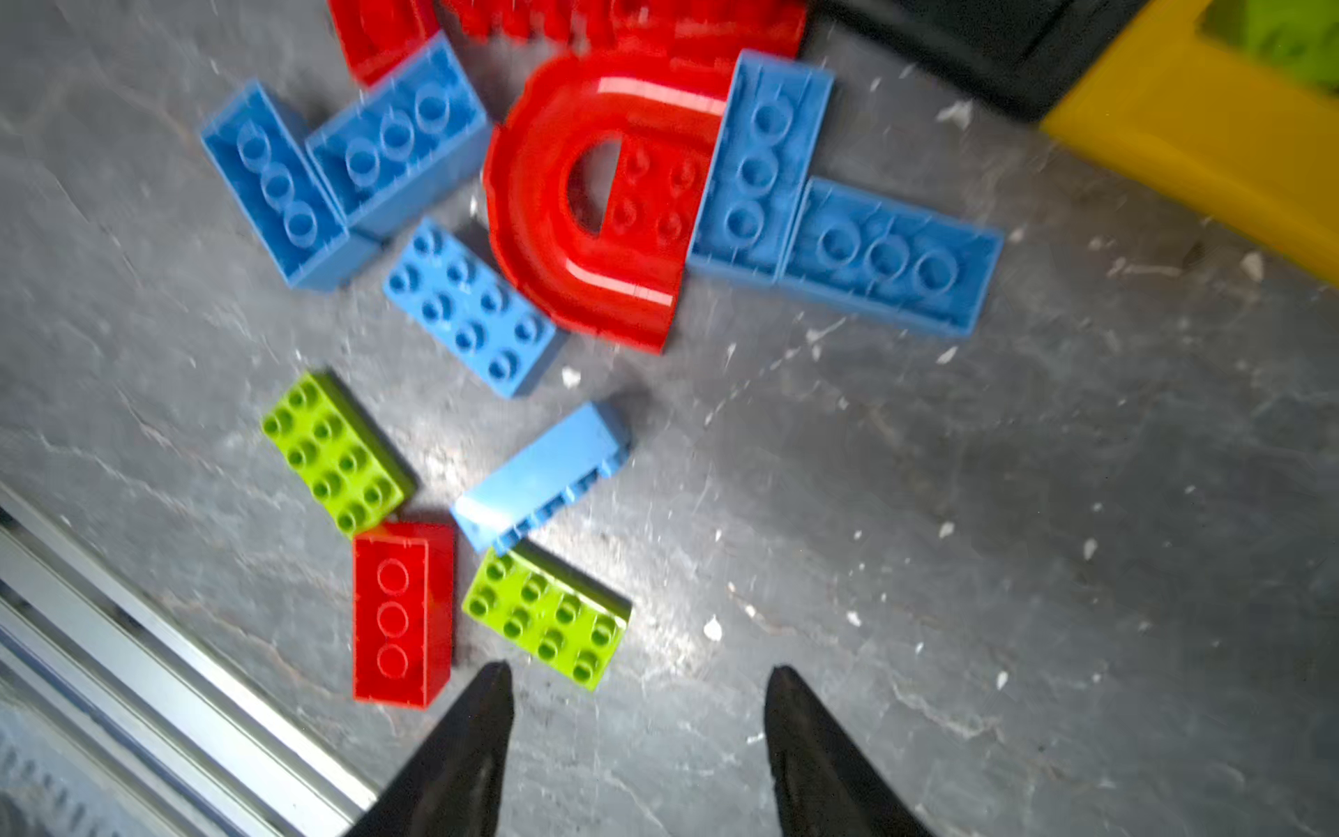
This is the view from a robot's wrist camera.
Operator: Of the blue brick @ (778, 91) and the green brick @ (314, 425), which is a longer way from the camera?
Robot: the green brick
Operator: What's the overall length of the green brick @ (314, 425)?
Robot: approximately 6.2 cm
